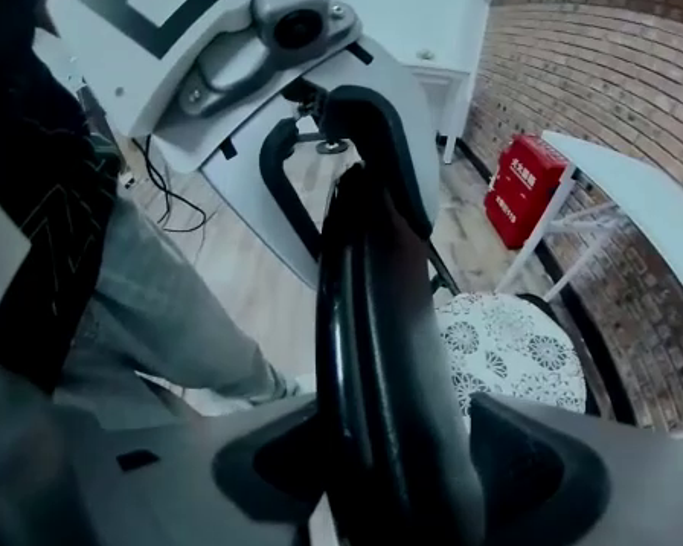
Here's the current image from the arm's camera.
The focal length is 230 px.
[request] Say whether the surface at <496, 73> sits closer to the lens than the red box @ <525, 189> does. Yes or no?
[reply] no
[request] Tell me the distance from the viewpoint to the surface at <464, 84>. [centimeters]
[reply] approx. 120.1 cm
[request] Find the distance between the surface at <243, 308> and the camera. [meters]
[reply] approx. 1.068 m
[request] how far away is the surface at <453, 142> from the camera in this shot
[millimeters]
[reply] approx. 1561 mm
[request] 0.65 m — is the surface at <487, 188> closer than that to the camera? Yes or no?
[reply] no
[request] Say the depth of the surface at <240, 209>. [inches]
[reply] approx. 4.3 in
